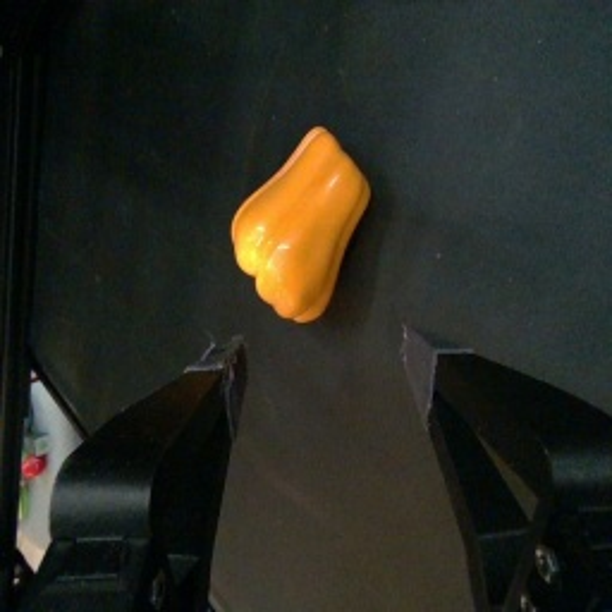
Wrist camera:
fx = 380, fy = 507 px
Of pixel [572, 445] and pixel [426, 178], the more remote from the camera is pixel [426, 178].
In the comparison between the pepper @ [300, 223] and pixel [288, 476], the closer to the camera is the pepper @ [300, 223].
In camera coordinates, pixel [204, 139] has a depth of 10 inches.
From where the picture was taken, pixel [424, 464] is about 7 inches away.
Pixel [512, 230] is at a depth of 6 inches.
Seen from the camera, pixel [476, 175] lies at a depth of 6 inches.
